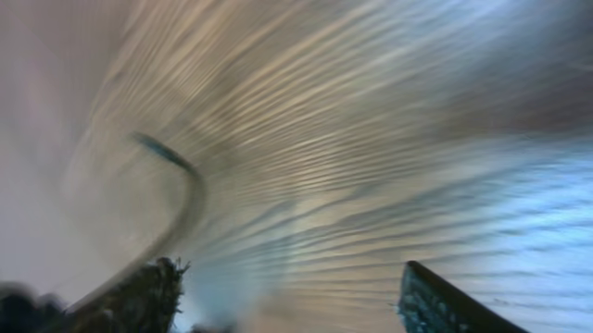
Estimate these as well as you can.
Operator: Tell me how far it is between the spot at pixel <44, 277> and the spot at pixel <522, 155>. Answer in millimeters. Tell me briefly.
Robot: Roughly 979 millimetres.
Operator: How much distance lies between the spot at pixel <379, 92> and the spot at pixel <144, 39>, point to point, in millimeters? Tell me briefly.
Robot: About 180 millimetres, straight-line.
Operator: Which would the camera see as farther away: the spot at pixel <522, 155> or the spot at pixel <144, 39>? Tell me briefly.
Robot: Probably the spot at pixel <144, 39>.
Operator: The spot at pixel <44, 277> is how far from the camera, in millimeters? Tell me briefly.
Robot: About 733 millimetres from the camera.
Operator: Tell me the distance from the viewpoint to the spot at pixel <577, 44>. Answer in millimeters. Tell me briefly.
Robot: Around 84 millimetres.
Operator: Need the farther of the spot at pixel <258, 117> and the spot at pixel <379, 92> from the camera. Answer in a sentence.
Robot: It would be the spot at pixel <258, 117>.
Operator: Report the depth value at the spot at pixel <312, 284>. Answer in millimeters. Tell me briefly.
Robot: Looks like 227 millimetres.
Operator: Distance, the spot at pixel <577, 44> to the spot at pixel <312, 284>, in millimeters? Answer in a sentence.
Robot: That's roughly 201 millimetres.
